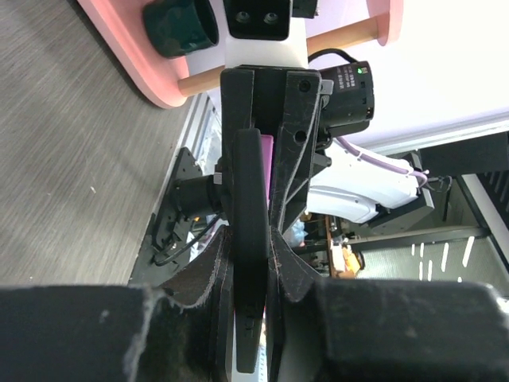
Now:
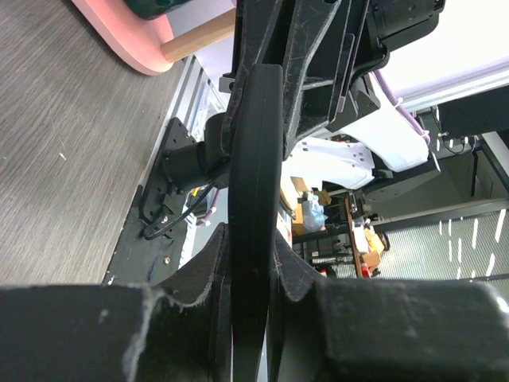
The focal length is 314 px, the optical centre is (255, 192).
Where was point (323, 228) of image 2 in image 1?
[302, 244]
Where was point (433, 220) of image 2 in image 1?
[406, 242]
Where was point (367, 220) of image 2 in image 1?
[345, 239]
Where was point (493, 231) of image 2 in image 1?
[461, 257]
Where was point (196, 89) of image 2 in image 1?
[203, 118]
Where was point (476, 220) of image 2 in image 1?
[447, 244]
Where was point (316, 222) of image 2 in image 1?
[295, 238]
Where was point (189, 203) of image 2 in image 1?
[195, 231]
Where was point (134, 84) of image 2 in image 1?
[151, 117]
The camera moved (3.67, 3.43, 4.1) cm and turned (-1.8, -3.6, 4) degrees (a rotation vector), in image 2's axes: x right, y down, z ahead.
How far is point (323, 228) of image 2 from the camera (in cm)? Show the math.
In image 1: (302, 244)
Lens distortion: small
Without the rotation = (302, 244) rotated by (1.8, 3.6, -4) degrees = (325, 230)
Parallax in x = 325 − 323 = 2 px, too small to triangulate
Depth ≈ 349.9 cm
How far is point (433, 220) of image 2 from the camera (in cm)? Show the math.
In image 1: (406, 242)
Lens distortion: small
Without the rotation = (406, 242) rotated by (1.8, 3.6, -4) degrees = (433, 222)
Parallax in y = 222 − 220 = 2 px, too small to triangulate
Depth ≈ 404.2 cm
